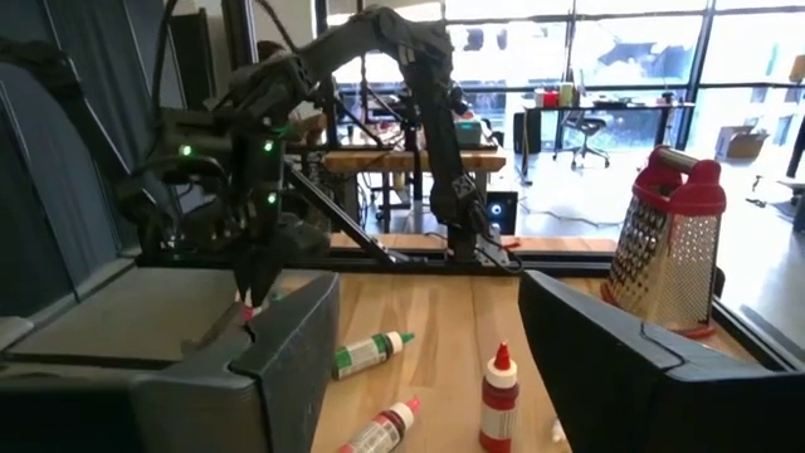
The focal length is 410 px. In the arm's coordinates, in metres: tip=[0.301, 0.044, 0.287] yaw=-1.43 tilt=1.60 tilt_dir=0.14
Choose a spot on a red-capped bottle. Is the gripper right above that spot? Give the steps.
Red-capped bottle: at (501, 388)
Spot straight below the gripper: below the image
Gap right in the image ~ 0.069 m
Gap up in the image ~ 0.207 m
Image right, in the arm's axes = (cos(yaw), sin(yaw)) = (cos(-1.43), sin(-1.43)) = (0.140, -0.990)
Image up, in the arm's axes = (-sin(yaw), cos(yaw)) = (0.990, 0.140)
Move = gap right * image right + gap up * image up = 0.069 * (0.140, -0.990) + 0.207 * (0.990, 0.140) = (0.215, -0.039) m
New position = tip + move = (0.301, 0.044) + (0.215, -0.039) = (0.516, 0.005) m
Distance to move = sqrt(0.215**2 + (-0.039)**2) = 0.219 m
Lined up (within 0.02 m)? 0.219 >= 0.02, so no
